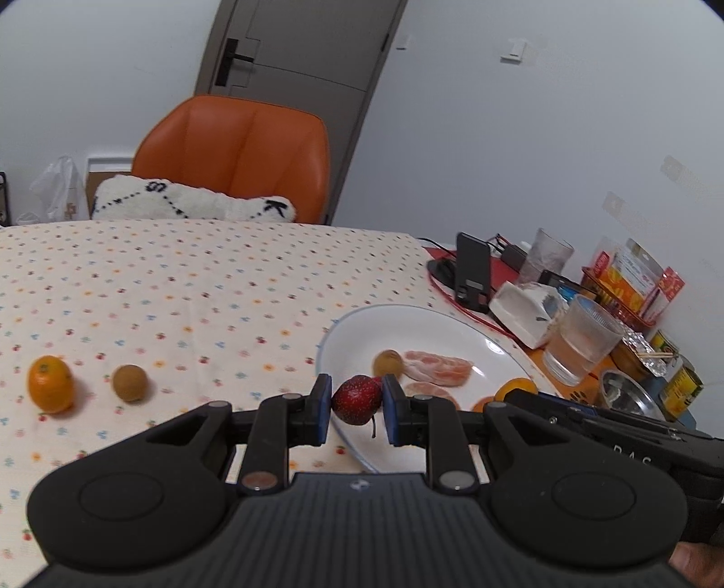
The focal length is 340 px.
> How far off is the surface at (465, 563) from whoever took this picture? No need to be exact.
4 centimetres
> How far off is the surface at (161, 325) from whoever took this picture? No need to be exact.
25 centimetres
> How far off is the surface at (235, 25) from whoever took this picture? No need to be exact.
104 centimetres
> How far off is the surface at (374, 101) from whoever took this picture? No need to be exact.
154 centimetres
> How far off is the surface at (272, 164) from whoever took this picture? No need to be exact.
69 centimetres
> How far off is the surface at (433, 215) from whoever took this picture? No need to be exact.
124 centimetres
